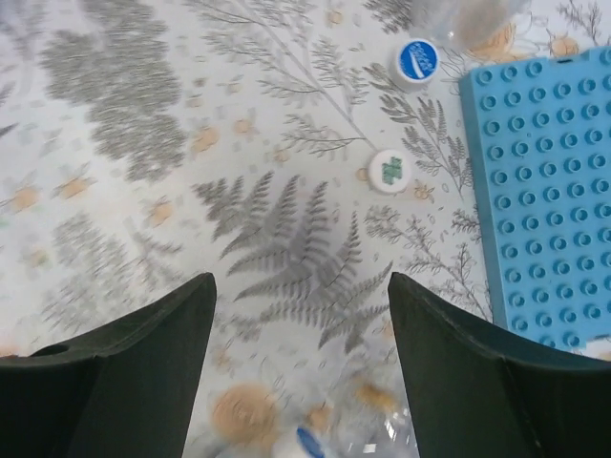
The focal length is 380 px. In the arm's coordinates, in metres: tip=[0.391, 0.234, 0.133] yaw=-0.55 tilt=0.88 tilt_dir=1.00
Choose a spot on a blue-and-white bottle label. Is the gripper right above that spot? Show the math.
Blue-and-white bottle label: pixel (418, 59)
Spot straight below the gripper: (300, 261)
Gap right in the picture ≈ 0.076 m
Gap up in the picture ≈ 0.131 m
Picture right, in the arm's axes = (cos(yaw), sin(yaw)) = (cos(-0.55), sin(-0.55)) = (0.853, -0.523)
Picture up, in the arm's axes = (-sin(yaw), cos(yaw)) = (0.523, 0.853)
Move = gap right × picture right + gap up × picture up = 0.076 × (0.853, -0.523) + 0.131 × (0.523, 0.853) = (0.133, 0.072) m
Target = tip + move = (0.391, 0.234) + (0.133, 0.072) = (0.524, 0.306) m
Distance to move = √(0.133² + 0.072²) = 0.151 m
Lined up (within 0.02 m)? 0.151 ≥ 0.02, so no
